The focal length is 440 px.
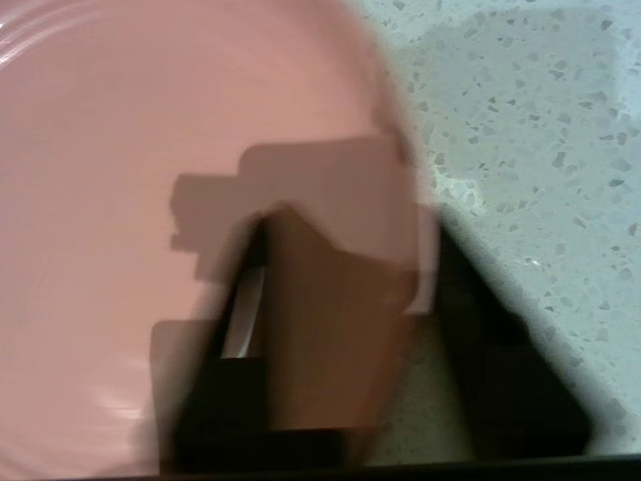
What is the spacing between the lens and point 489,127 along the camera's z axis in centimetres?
13.2

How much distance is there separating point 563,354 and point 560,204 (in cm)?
4.3

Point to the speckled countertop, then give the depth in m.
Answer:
(583, 168), 0.127 m

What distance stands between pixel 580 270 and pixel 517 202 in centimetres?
2.6

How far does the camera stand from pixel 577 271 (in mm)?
124

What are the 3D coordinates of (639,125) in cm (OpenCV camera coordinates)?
(9.1, -3.3, 12.6)

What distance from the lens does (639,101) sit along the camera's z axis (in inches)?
4.98

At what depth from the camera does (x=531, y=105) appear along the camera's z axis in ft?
0.430

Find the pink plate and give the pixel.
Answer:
(83,220)

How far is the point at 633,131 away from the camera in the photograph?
0.413 feet

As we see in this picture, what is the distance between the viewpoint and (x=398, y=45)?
139mm

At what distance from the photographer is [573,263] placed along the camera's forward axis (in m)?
0.124

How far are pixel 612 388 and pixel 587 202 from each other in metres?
0.052

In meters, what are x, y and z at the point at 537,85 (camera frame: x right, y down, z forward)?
(0.065, -0.047, 0.131)

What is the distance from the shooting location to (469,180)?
0.131 metres
